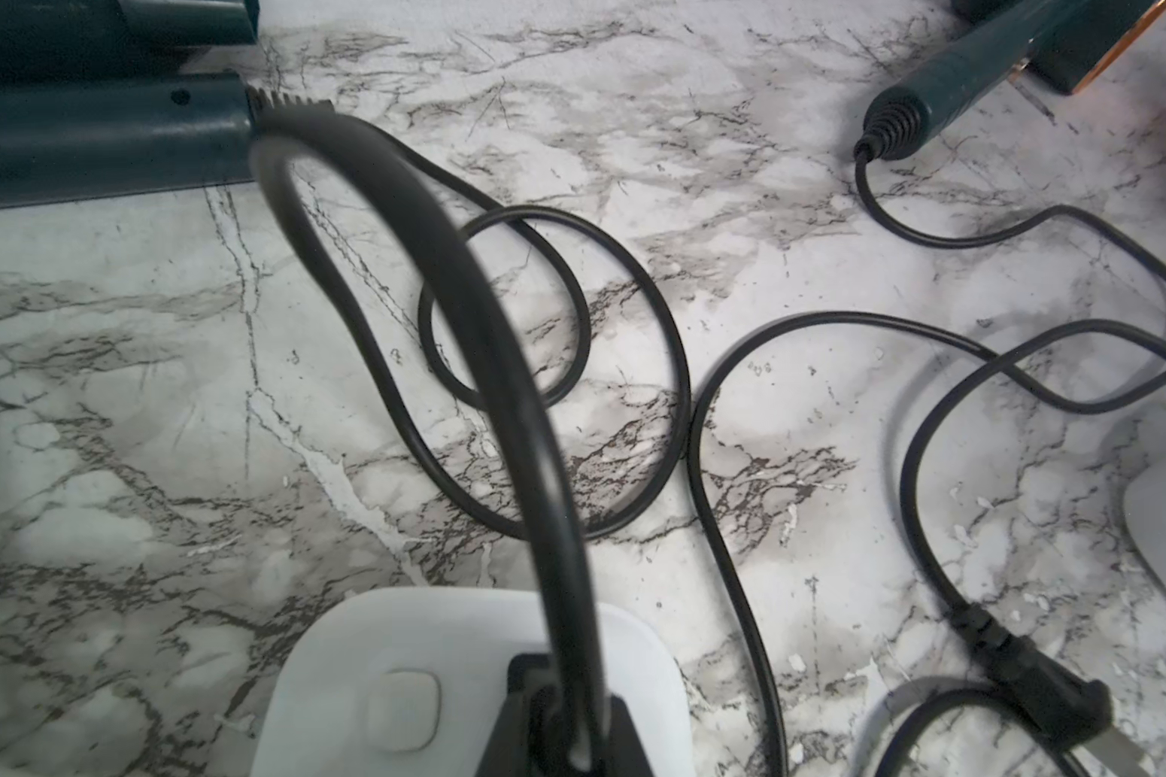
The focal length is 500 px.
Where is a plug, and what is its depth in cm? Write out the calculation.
Location: (1065, 704)
Edges: (1034, 724), (1067, 670)
Span in pixels = √((1067 − 1034)² + (724 − 670)²) = 63 px
Real span ≈ 1.9 cm
Distance = focal length × real span ÷ span in pixels = 500 × 1.9 ÷ 63 = 15.1 cm
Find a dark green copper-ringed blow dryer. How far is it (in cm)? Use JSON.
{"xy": [1055, 27], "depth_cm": 28.0}
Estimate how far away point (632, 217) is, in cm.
21.7
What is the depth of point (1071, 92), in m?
0.315
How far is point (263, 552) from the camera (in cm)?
14.3
